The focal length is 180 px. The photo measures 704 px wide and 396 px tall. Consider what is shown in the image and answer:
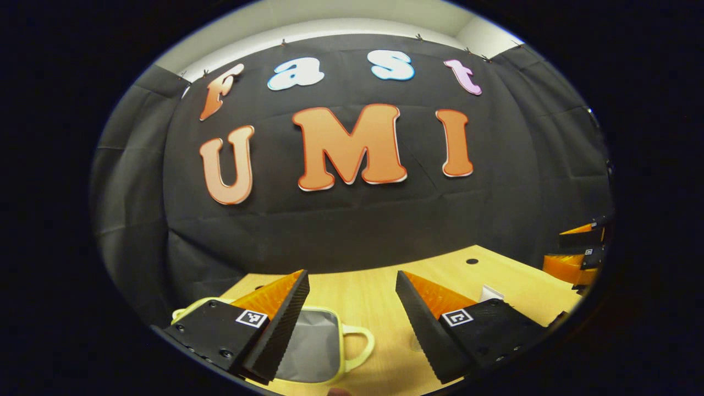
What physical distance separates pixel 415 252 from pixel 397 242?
0.101 m

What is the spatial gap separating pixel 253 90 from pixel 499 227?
4.517ft

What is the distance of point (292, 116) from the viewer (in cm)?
55.1

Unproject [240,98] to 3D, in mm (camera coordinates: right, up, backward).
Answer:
(-500, 523, -537)

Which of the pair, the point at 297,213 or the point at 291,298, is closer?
the point at 291,298

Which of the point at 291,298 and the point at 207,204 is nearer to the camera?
the point at 291,298

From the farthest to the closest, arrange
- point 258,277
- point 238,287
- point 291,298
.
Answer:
1. point 258,277
2. point 238,287
3. point 291,298

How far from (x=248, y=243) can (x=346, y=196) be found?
1.537ft

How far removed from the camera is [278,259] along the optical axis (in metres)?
0.643

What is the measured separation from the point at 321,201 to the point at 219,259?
623 millimetres

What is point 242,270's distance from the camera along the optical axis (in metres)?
0.648

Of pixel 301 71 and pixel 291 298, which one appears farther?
pixel 301 71

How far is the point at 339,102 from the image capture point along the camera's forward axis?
55.4 cm

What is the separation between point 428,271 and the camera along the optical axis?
1.827ft

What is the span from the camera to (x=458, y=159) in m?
0.591

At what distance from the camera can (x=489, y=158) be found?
58.7cm

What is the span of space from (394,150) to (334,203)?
0.297 m

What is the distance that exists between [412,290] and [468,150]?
2.386ft

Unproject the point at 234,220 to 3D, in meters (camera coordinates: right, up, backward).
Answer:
(-0.481, -0.094, -0.602)

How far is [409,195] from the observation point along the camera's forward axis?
612 millimetres

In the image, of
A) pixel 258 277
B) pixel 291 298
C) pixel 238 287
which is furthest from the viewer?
pixel 258 277

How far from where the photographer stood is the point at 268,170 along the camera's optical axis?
575mm

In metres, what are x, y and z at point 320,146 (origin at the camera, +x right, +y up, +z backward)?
(-0.105, 0.208, -0.564)
